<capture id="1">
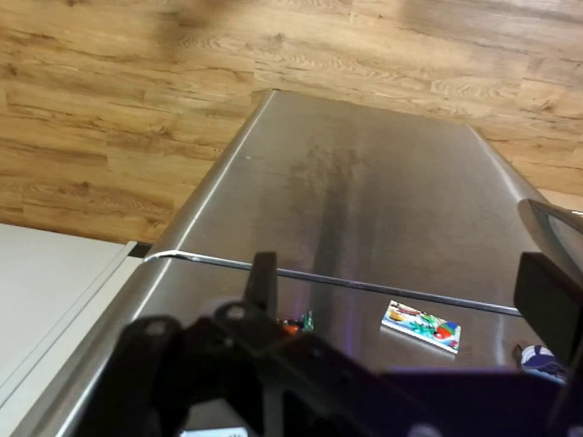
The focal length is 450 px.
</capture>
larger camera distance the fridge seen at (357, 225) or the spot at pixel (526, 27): the spot at pixel (526, 27)
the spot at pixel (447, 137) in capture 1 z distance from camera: 125cm
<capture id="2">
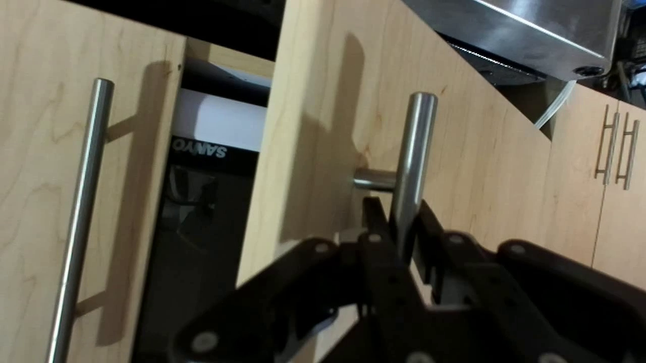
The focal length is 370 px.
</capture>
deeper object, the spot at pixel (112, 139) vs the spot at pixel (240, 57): the spot at pixel (240, 57)
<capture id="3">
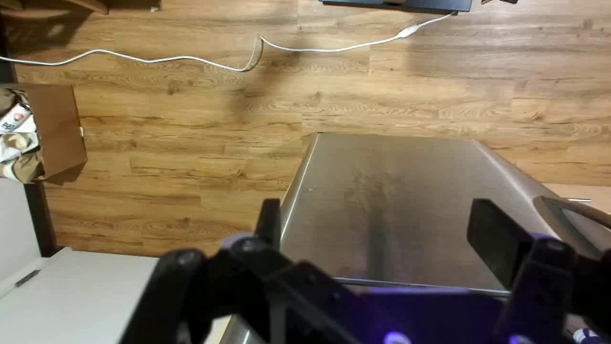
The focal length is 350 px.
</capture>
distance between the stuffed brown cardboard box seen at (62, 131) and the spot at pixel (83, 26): 46cm
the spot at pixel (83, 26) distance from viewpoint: 150cm
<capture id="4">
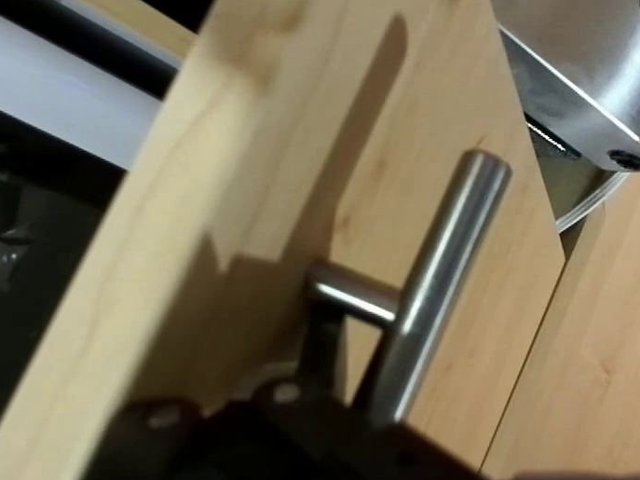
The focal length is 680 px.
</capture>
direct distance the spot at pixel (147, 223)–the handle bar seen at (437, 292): 6cm
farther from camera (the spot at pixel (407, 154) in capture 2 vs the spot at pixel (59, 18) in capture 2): the spot at pixel (59, 18) in capture 2
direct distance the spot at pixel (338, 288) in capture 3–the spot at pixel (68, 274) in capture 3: 206cm
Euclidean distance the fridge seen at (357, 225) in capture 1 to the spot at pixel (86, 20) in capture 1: 123cm
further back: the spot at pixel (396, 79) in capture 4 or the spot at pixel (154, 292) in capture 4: the spot at pixel (396, 79) in capture 4
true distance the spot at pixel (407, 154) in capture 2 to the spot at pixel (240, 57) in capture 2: 22cm
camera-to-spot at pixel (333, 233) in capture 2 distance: 17cm
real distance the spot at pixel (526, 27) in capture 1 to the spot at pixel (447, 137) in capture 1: 43cm
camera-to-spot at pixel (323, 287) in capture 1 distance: 53cm
